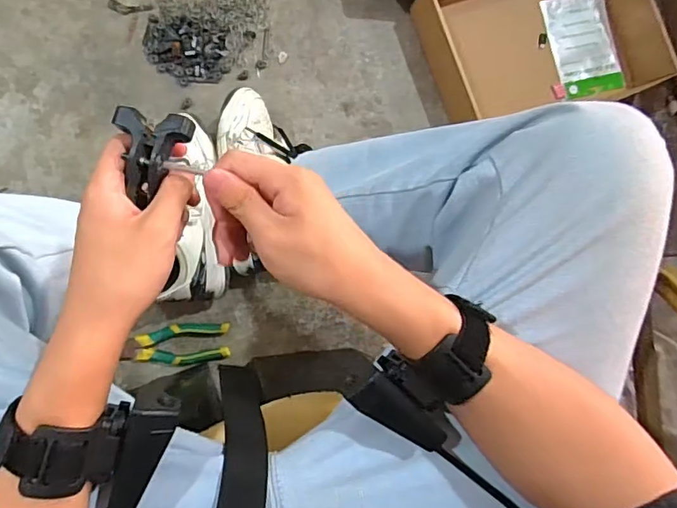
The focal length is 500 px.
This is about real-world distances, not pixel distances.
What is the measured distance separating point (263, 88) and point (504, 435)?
62.3cm

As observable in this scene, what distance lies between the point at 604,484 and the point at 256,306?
0.562 meters

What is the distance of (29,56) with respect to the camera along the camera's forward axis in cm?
69.4

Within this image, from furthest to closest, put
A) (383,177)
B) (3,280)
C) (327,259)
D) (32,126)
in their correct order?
(32,126)
(383,177)
(3,280)
(327,259)

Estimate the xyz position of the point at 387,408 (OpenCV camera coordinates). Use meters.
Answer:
(0.028, 0.096, 0.343)

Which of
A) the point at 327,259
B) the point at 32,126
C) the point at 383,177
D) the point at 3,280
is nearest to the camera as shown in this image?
the point at 327,259

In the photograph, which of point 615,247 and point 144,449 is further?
point 615,247

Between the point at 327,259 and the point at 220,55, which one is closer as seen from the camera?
the point at 327,259

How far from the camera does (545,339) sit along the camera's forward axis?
37.9cm

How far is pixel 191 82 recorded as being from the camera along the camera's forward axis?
2.475 feet

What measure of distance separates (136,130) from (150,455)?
199 mm

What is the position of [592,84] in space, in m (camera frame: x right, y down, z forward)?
(0.449, -0.311, 0.934)

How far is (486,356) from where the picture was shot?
32.6 centimetres

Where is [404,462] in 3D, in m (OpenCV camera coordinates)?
(0.042, 0.143, 0.383)

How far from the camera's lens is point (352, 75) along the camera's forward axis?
826 mm

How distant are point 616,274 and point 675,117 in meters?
0.789

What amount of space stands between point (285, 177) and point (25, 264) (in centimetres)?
25.3

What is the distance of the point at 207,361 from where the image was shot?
77.8 centimetres

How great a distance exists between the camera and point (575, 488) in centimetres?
33.0

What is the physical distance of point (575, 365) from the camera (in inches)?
15.16

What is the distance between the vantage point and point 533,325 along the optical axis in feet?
1.240

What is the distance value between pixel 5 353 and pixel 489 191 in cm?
36.7

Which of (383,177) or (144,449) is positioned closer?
(144,449)
